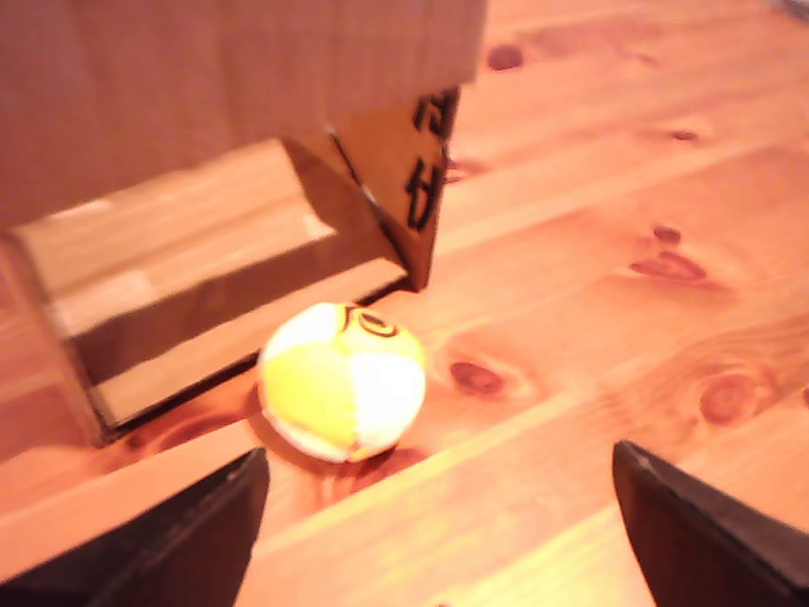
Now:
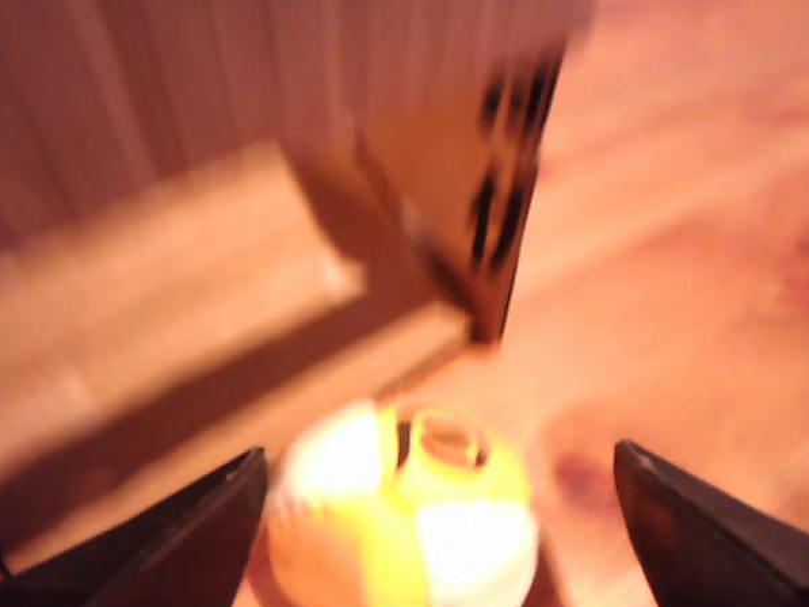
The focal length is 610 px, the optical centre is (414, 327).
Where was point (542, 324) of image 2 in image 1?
[459, 275]
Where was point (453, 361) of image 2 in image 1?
[392, 292]
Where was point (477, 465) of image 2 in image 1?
[389, 336]
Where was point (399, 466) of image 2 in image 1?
[343, 330]
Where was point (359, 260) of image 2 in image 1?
[330, 221]
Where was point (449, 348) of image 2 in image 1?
[389, 284]
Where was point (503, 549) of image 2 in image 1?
[401, 383]
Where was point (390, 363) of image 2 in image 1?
[347, 292]
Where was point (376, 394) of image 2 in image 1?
hidden
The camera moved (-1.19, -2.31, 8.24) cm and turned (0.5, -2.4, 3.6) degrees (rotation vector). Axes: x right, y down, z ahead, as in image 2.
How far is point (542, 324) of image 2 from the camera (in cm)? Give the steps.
Match in image 1: (459, 275)
Lens distortion: small
Corrected for the turn = (459, 275) rotated by (-0.5, 2.4, -3.6) degrees = (482, 277)
Disparity in x = 482 - 542 = -60 px
Pixels from centre = 482 - 414 = 68 px
Depth = (focal length × move right - pixels from centre × move ahead) / disparity = (610 × (-1.19) - 68 × 8.24) / (-60) = (-725.9 - 560.32) / (-60) = -1286.22 / (-60) = 21.4 cm
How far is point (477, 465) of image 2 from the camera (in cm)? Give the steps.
Match in image 1: (389, 336)
Lens distortion: small
Corrected for the turn = (389, 336) rotated by (-0.5, 2.4, -3.6) degrees = (415, 342)
Disparity in y = 342 - 465 = -123 px
Pixels from centre = 342 - 327 = 15 px
Depth = (focal length × move down - pixels from centre × move ahead) / disparity = (610 × (-2.31) - 15 × 8.24) / (-123) = (-1409.1 - 123.6) / (-123) = -1532.7 / (-123) = 12.5 cm
